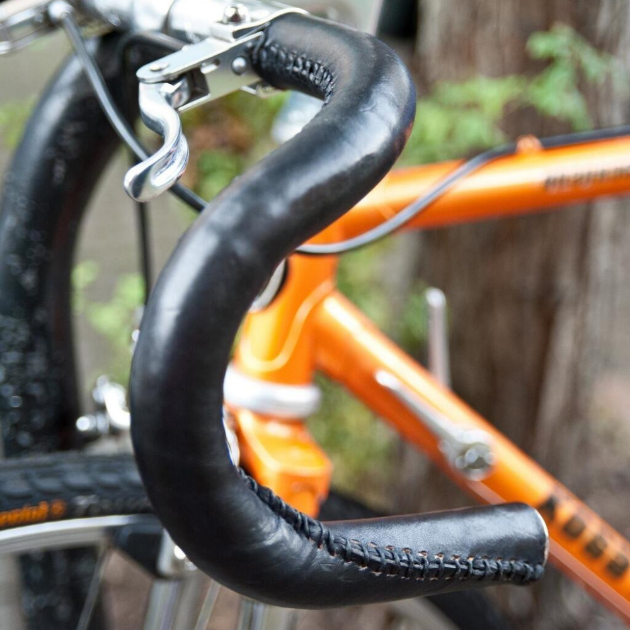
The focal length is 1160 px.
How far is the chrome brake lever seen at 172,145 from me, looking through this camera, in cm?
Roughly 41.3 cm.
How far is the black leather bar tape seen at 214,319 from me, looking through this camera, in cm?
Roughly 37.5 cm.
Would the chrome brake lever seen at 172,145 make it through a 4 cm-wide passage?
Yes
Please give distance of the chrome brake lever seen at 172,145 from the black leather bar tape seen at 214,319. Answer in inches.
Just about 2.9 in.
